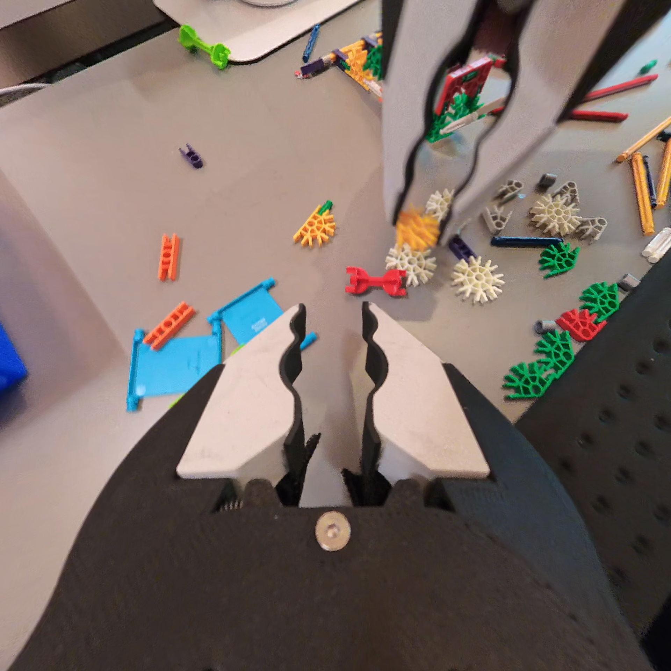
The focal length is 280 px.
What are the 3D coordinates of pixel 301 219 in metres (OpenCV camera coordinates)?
(-0.028, -0.096, 0.233)

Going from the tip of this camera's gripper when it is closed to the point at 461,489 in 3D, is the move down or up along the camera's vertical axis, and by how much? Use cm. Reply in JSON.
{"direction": "down", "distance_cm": 4.8}

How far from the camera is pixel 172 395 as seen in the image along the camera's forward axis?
7.43 inches

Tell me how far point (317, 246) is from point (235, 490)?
0.193m

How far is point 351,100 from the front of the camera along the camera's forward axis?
275 mm

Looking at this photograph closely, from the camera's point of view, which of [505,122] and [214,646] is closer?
[214,646]

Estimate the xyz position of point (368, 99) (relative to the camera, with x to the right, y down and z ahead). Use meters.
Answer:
(0.032, -0.232, 0.276)

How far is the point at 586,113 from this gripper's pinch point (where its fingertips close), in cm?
32.8

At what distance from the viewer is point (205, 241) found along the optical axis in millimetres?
225

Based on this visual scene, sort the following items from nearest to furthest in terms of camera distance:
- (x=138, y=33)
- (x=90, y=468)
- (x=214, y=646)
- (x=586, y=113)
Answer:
(x=214, y=646) < (x=90, y=468) < (x=586, y=113) < (x=138, y=33)

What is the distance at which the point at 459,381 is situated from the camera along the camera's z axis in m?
0.086

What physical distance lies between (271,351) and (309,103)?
289mm

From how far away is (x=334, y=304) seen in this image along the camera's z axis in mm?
210

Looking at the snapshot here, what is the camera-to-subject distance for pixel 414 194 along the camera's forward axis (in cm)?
24.2

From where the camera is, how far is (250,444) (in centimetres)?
6.8

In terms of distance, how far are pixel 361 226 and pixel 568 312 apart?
167mm

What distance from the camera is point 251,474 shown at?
64 mm

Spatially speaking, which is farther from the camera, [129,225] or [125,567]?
[129,225]

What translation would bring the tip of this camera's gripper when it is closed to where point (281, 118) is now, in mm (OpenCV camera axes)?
(-51, -190, 114)

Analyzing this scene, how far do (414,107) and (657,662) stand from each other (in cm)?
30.0

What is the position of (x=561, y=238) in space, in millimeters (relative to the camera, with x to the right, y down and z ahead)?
(186, -80, 231)

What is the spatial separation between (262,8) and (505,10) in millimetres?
329

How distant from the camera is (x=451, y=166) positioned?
25.2cm

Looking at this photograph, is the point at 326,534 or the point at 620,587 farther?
the point at 620,587

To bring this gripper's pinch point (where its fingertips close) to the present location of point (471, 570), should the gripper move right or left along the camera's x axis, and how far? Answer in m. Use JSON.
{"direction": "right", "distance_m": 0.021}

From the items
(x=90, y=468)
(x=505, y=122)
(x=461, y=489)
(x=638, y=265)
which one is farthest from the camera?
(x=638, y=265)

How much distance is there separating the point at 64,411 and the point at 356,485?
19.5 centimetres
